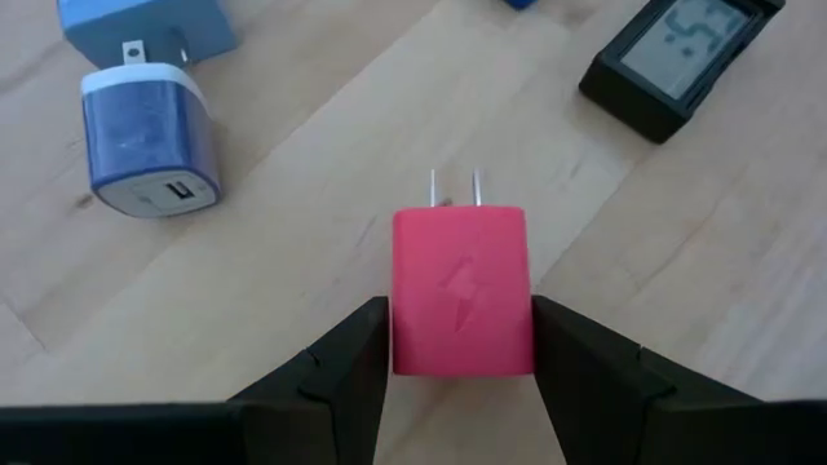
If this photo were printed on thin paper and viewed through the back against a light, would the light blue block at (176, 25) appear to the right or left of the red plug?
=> right
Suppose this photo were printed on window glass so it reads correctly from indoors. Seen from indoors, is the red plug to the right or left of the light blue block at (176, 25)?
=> right
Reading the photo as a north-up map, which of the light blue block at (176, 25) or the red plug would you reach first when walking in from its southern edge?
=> the red plug
